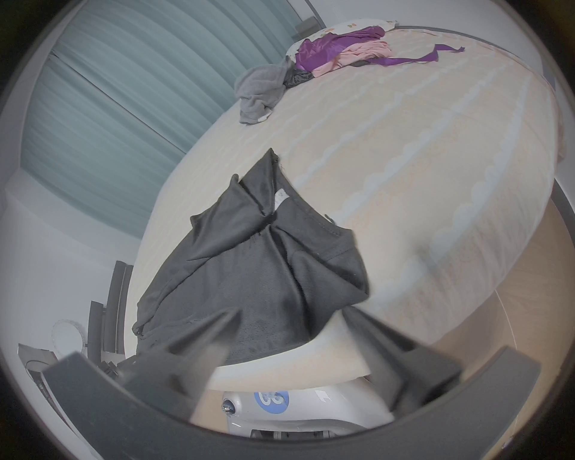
Query: Which is the more faraway one, pixel 413,255 or pixel 255,199? Use a full sentence.
Result: Comparing how far pixel 413,255 and pixel 255,199 are from the camera, the farther is pixel 255,199.
Query: How far is pixel 310,174 from where the picture was taken? Round it. Use a full sentence.
Result: From where the picture was taken, pixel 310,174 is about 7 in away.
Query: Depth of pixel 209,122 from the viewer? Round it. Use a full sentence.
Result: From the lens, pixel 209,122 is about 46 in away.
